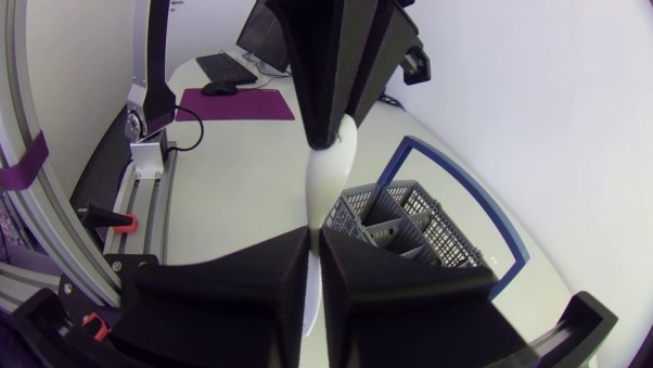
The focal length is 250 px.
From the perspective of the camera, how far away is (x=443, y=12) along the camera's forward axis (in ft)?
2.451

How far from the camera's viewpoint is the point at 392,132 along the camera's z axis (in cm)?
81.6

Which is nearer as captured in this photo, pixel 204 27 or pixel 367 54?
pixel 367 54

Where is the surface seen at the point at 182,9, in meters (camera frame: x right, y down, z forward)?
(-1.470, -1.768, 1.728)

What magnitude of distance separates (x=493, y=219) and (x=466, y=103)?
73.4cm

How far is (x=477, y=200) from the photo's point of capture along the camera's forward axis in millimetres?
212

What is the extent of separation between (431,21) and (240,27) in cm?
207.4

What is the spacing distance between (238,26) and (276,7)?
265.4cm

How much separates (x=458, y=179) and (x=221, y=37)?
8.841ft

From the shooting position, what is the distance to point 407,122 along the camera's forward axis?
0.939 m

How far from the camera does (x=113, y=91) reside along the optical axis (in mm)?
1488

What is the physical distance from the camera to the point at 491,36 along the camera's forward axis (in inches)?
23.38

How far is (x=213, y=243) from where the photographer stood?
341 mm

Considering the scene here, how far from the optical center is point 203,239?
0.341 metres

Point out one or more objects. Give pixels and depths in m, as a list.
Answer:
- spoon (330, 179): 0.093 m

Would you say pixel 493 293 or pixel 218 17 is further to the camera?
pixel 218 17

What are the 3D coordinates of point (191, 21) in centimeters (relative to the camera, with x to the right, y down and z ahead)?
(-139.3, -166.3, 185.2)

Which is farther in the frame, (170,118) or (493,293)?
(170,118)
